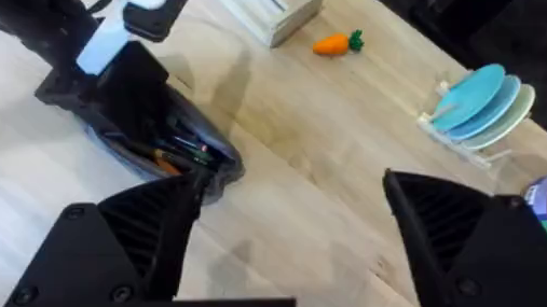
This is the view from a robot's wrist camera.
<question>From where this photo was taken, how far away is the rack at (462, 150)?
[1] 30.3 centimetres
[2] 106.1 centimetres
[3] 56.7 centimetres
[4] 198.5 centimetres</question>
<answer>[3] 56.7 centimetres</answer>
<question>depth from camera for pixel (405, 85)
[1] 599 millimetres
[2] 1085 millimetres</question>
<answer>[1] 599 millimetres</answer>
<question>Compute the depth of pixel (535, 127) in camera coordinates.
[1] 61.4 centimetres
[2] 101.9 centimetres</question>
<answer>[1] 61.4 centimetres</answer>
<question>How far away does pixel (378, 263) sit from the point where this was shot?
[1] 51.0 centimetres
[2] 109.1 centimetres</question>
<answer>[1] 51.0 centimetres</answer>
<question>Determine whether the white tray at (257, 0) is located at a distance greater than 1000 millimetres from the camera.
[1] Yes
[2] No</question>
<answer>[2] No</answer>
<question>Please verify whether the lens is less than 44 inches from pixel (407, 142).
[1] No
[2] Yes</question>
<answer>[2] Yes</answer>
